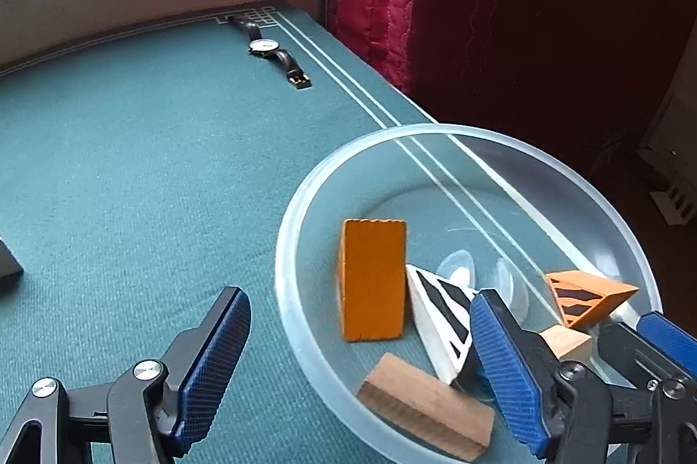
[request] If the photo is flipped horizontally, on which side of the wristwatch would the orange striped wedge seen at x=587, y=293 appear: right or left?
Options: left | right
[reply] left
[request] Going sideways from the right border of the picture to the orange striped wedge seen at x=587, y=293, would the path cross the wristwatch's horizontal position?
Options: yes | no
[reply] no
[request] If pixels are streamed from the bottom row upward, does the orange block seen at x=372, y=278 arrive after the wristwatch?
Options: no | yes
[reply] no
